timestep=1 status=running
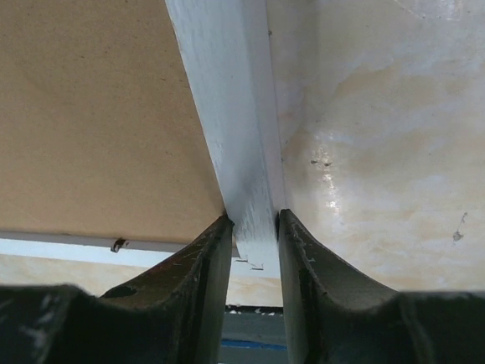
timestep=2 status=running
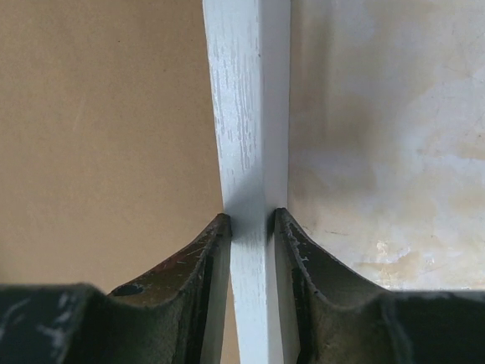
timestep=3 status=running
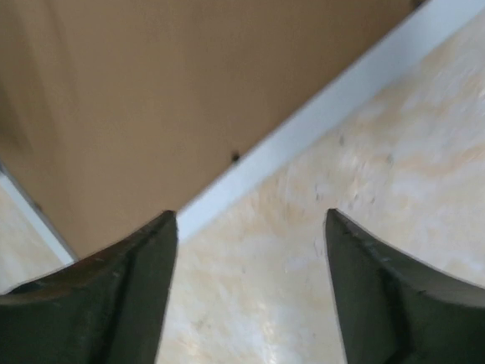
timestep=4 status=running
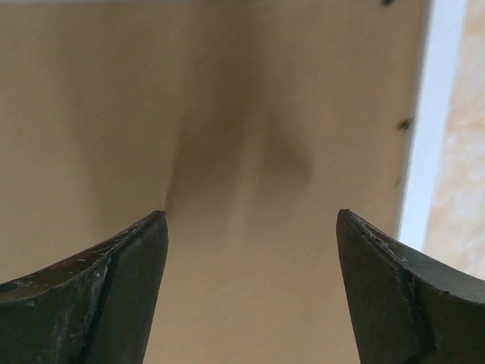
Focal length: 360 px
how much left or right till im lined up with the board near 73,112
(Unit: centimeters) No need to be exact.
7 cm left

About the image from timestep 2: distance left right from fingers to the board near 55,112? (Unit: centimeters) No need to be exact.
10 cm left

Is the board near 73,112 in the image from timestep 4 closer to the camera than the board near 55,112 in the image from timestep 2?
Yes

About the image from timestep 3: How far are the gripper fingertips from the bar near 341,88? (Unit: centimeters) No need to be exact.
11 cm

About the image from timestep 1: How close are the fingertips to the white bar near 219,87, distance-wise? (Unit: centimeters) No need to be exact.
6 cm

